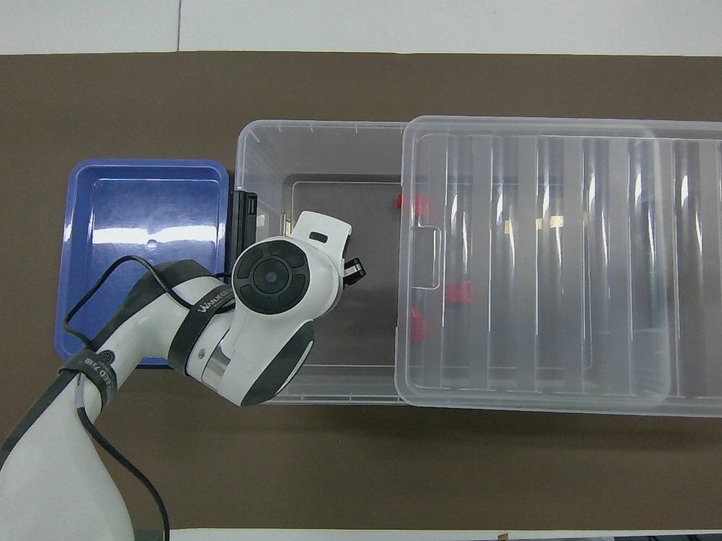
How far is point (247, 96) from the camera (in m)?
0.890
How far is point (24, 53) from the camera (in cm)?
91.5
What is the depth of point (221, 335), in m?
0.496
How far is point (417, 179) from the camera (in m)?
0.693
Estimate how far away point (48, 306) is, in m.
0.846
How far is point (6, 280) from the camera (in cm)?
85.4
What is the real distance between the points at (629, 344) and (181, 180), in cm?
73.7
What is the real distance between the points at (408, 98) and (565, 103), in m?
0.270
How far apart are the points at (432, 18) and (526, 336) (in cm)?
59.6
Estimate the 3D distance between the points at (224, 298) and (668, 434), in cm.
72.1
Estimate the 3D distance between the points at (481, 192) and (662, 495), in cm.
56.7
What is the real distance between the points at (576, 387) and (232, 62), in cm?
76.0
